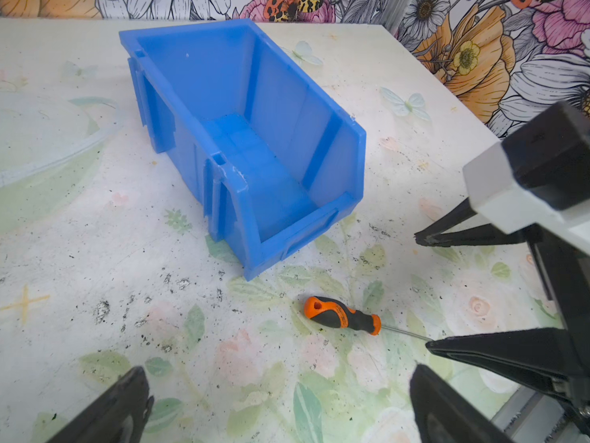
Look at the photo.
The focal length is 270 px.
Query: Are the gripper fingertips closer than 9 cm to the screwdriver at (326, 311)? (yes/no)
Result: no
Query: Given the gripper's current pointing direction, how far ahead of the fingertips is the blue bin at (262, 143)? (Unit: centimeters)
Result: 33.2 cm along the approach axis.
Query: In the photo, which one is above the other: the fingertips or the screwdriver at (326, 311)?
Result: The screwdriver at (326, 311) appears above the fingertips in the photo.
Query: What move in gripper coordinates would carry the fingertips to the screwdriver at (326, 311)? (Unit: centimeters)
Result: It's 4.6 cm right, 9.4 cm down and 13.7 cm forward in the gripper's frame.
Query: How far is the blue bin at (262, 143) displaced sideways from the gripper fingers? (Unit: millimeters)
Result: Just about 22 mm left.
